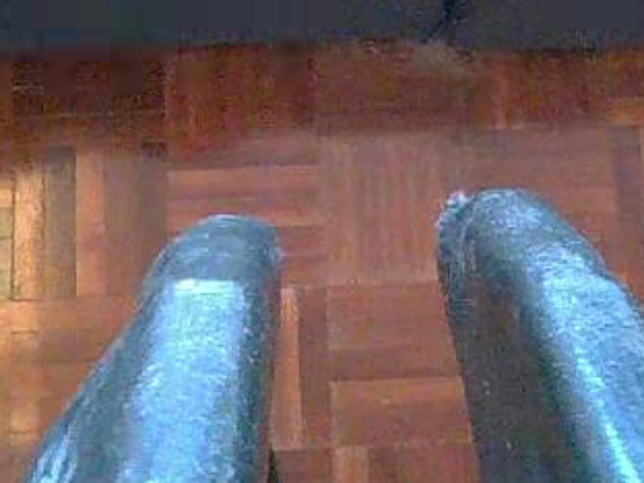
How far from the spot at pixel (589,323) is the spot at pixel (391,108)? Answer in centimetres.
Answer: 64.9 centimetres
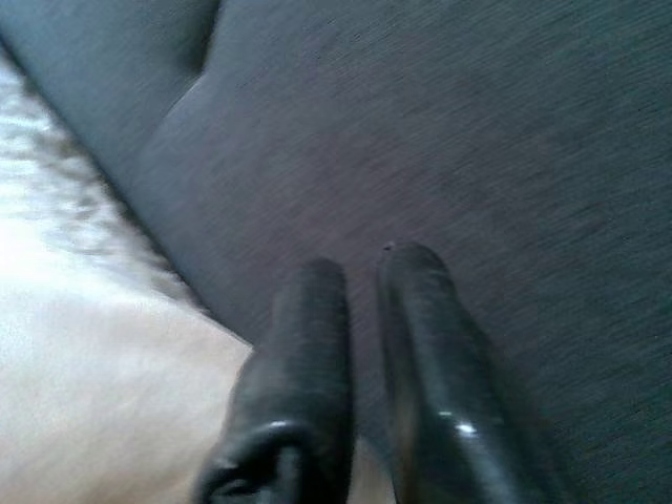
How far from the spot at pixel (501,135) is the spot at pixel (572,222)? Answer in centimetres.
Answer: 3.2 centimetres
